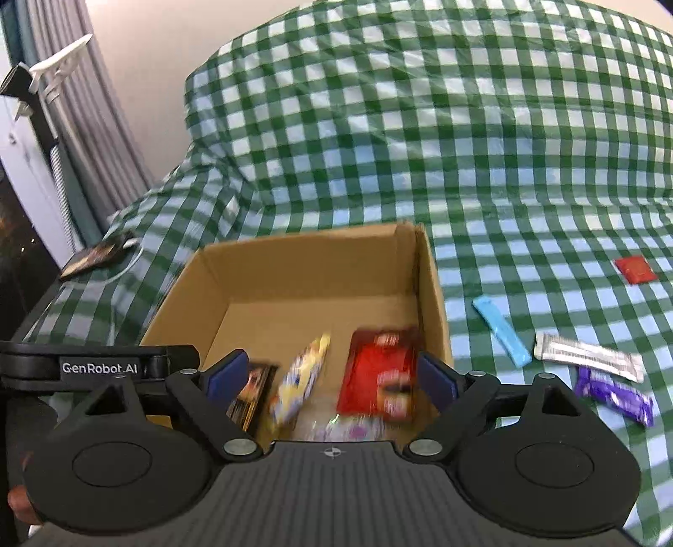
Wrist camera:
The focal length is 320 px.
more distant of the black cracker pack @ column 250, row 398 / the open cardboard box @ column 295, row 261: The open cardboard box.
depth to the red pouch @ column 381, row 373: 0.30 m.
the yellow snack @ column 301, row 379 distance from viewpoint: 0.30 m.
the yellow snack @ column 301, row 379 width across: 0.03 m.
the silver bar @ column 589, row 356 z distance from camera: 0.27 m.
